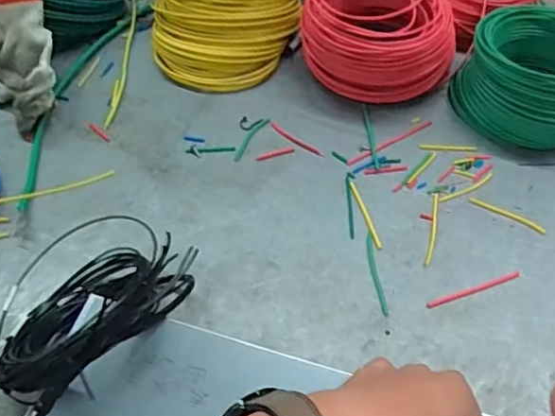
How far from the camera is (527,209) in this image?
1.874 ft

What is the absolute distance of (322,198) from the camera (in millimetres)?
583

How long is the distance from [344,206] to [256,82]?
23.0 cm

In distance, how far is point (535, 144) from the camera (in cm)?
62.4

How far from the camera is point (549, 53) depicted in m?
0.635

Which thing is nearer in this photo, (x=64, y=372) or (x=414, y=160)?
(x=64, y=372)

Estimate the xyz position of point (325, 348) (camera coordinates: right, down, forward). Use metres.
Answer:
(0.043, 0.121, 0.471)

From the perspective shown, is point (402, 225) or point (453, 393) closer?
point (453, 393)

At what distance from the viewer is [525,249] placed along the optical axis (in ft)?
1.751

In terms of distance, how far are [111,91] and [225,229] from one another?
10.02 inches

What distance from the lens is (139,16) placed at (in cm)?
79.4

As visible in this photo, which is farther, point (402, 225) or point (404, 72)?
point (404, 72)

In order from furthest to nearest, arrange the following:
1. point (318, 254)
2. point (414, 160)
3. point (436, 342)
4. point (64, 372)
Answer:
point (414, 160) → point (318, 254) → point (436, 342) → point (64, 372)

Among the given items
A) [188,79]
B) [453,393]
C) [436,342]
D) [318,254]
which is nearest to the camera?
[453,393]

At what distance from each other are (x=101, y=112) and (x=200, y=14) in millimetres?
182

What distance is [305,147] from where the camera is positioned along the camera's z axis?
2.085 ft

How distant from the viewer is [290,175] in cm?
60.6

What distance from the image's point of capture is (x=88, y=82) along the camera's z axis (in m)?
0.706

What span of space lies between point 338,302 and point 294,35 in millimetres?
395

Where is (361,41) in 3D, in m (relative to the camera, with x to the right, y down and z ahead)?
(0.094, -0.182, 0.604)

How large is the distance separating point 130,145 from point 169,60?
14.1cm

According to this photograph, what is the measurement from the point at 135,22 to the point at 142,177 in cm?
29.3

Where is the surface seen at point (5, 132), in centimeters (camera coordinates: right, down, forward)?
(-29.0, -8.0, 65.0)
